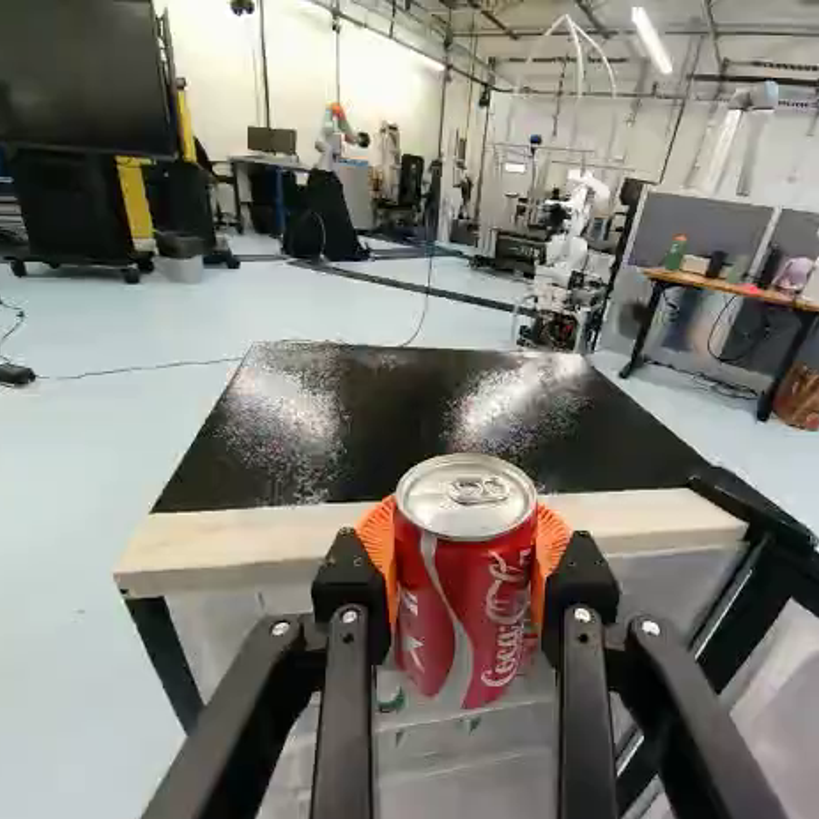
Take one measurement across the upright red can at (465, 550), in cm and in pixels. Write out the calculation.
Physical size ≈ 10.7 cm
Edges: (465, 455), (465, 706)
Size in pixels = 706 - 455 = 251 px
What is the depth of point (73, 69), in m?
2.67
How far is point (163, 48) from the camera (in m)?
2.75
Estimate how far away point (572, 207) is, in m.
2.54
